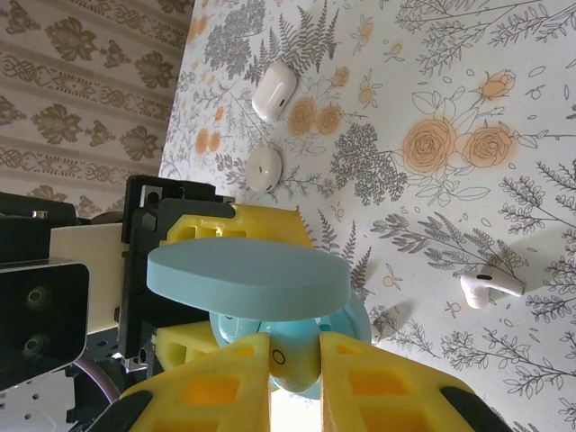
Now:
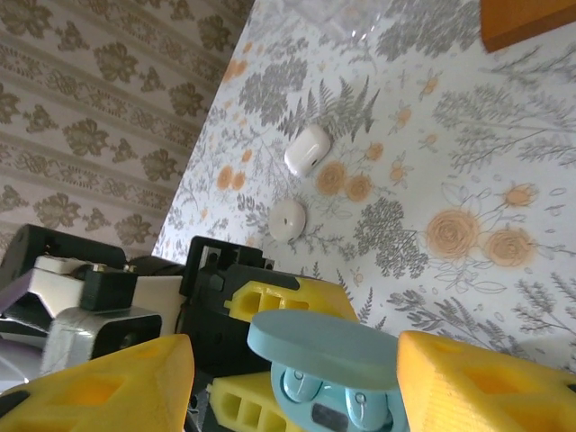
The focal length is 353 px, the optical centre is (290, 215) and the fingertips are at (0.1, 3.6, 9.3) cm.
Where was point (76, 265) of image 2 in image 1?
out of view
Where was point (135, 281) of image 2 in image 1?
[49, 228]
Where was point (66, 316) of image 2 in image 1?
out of view
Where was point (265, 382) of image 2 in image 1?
[209, 329]
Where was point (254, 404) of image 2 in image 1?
[199, 352]
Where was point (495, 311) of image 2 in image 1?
[481, 217]
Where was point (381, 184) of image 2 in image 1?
[351, 110]
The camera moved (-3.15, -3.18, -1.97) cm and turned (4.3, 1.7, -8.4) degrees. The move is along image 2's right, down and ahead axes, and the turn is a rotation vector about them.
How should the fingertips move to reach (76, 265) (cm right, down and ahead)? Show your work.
Match in image 1: out of view, so can't triangulate
Estimated depth ~ 15.5 cm
Right of the camera = (x - centre x) * depth / focal length = (76 - 290) * 15.5 / 353 = -9.4 cm
Down from the camera = (y - centre y) * depth / focal length = (265 - 215) * 15.5 / 353 = 2.2 cm
From the fingertips = (right, down, depth) - fingertips = (-9.4, 2.2, 15.5) - (0.1, 3.6, 9.3) = (-9.5, -1.4, 6.2) cm
Between the fingers? no
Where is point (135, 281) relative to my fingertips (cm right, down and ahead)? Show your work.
Match in image 1: (49, 228)
Lens distortion: small
With the camera's turn undone = (49, 228) rotated by (-4.3, -1.7, 8.4) degrees = (32, 218)
Parallax in x = 32 - 135 = -103 px
Pixels from centre = 32 - 290 = -258 px
Depth = (focal length * move right - pixels from centre * move ahead) / parallax = (353 * (-3.15) - (-258) * (-1.97)) / (-103) = (-1111.95 - 508.26) / (-103) = -1620.21 / (-103) = 15.7 cm
Right of the camera = (x - centre x) * depth / focal length = (135 - 290) * 15.7 / 353 = -6.9 cm
Down from the camera = (y - centre y) * depth / focal length = (281 - 215) * 15.7 / 353 = 2.9 cm
From the fingertips = (right, down, depth) - fingertips = (-6.9, 2.9, 15.7) - (0.1, 3.6, 9.3) = (-7.0, -0.7, 6.4) cm
Between the fingers? no
